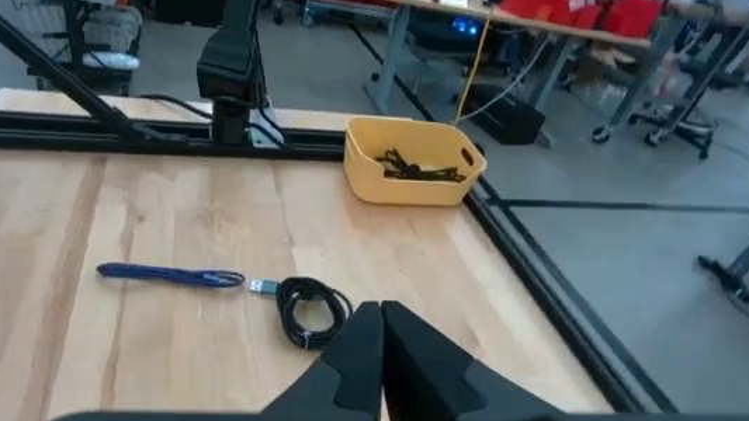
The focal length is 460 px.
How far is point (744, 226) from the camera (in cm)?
267.4
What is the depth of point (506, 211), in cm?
231.6
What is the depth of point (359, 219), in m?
0.636
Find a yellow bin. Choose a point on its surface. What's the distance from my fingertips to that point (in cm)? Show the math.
Where the fingertips would meet: at (377, 317), depth ≈ 10.9 cm
Yellow bin: at (433, 145), depth ≈ 74.8 cm
Forward = object depth - fingertip depth = 74.8 - 10.9 = 63.9 cm
Right of the fingertips ≈ 15.5 cm
Down from the fingertips ≈ -17.5 cm
Distance = √(forward² + right² + down²) = √(63.9² + 15.5² + (-17.5)²) = 68.0 cm
